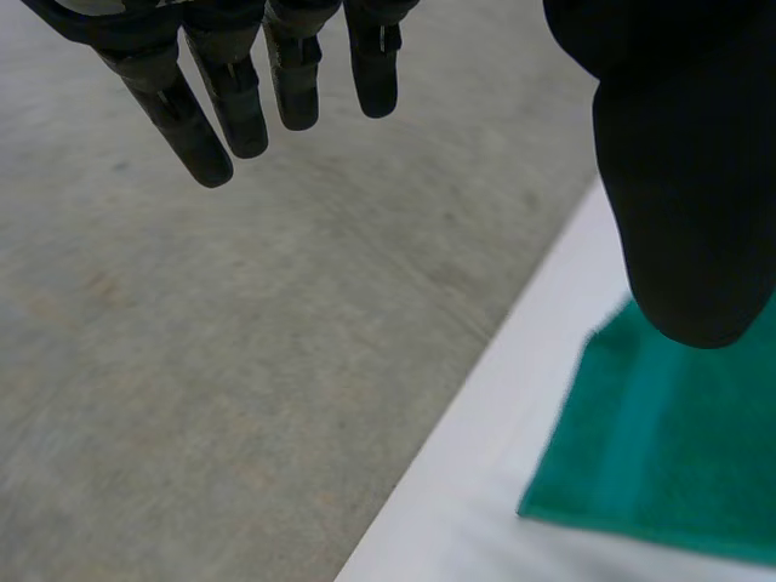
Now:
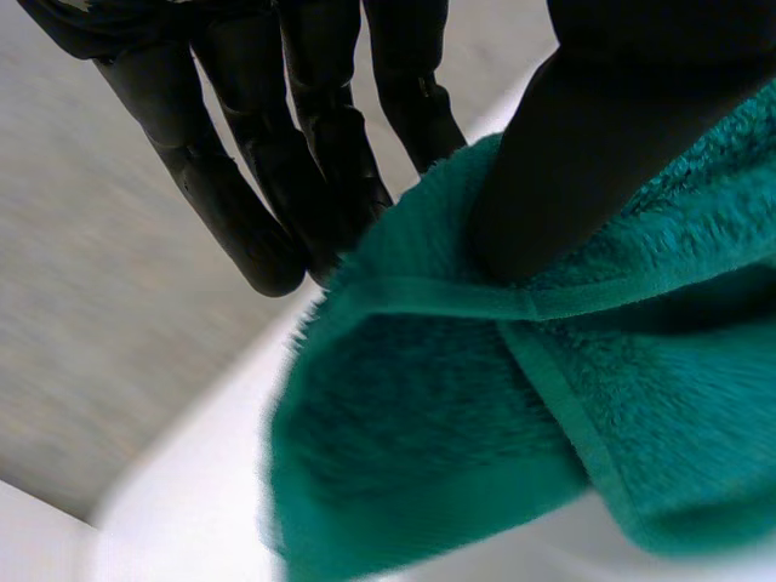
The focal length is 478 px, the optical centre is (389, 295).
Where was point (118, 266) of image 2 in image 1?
[201, 474]
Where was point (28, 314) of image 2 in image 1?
[123, 544]
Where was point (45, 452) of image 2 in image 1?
out of view
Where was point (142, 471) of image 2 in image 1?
out of view
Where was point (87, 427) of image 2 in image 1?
out of view
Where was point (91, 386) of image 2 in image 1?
out of view
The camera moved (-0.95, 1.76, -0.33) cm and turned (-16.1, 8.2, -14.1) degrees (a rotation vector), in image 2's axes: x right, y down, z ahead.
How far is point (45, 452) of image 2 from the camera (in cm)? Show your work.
In image 1: out of view, so can't triangulate
Depth by eye ≈ 50.2 cm
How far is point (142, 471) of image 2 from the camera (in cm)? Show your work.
In image 1: out of view, so can't triangulate
Depth by eye ≈ 54.9 cm
